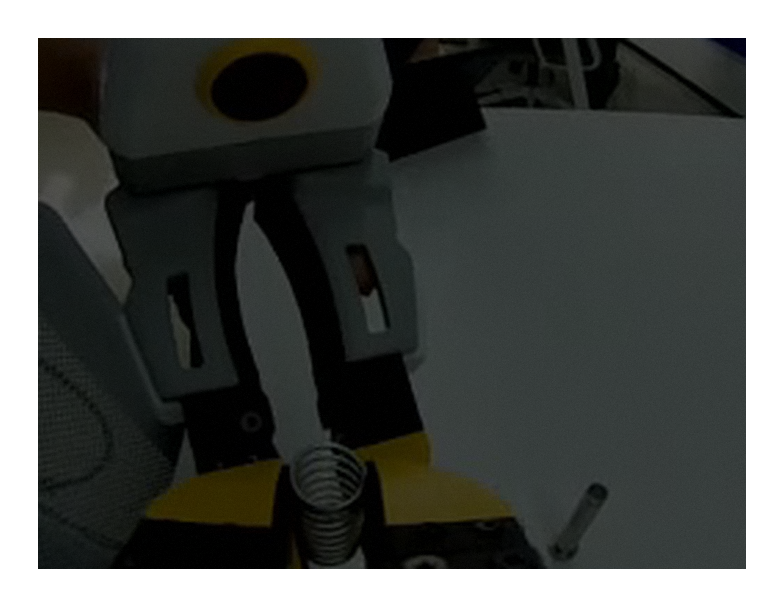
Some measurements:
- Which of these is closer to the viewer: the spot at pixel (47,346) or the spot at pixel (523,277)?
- the spot at pixel (47,346)
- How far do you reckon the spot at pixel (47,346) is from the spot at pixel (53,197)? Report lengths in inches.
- about 85.1 inches
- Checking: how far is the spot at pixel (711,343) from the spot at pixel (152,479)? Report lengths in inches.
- about 16.4 inches
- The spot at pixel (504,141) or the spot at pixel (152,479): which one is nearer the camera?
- the spot at pixel (152,479)
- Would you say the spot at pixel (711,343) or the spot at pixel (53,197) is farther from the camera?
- the spot at pixel (53,197)
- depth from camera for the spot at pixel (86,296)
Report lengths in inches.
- about 12.1 inches
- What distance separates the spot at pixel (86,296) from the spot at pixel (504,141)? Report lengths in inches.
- about 21.3 inches
